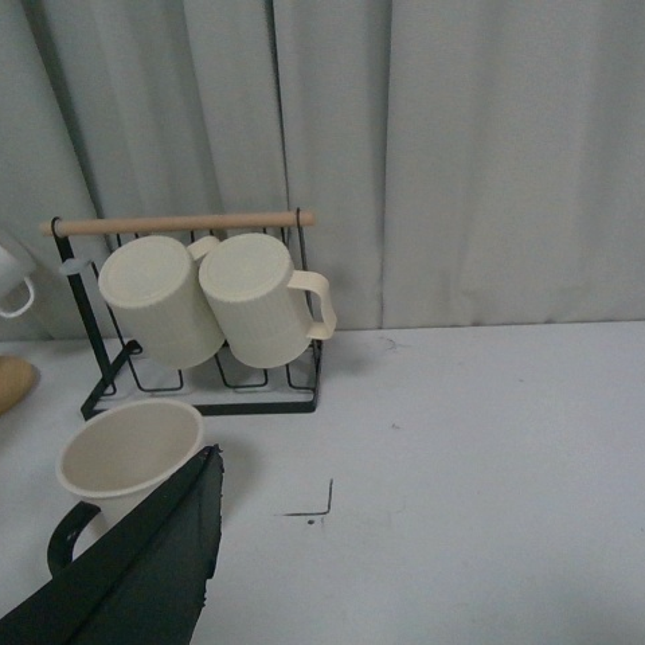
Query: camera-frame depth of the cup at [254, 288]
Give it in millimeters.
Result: Around 411 mm.
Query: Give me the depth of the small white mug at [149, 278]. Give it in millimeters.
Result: The camera is 415 mm from the small white mug at [149, 278].
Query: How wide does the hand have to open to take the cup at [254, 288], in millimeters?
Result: roughly 88 mm
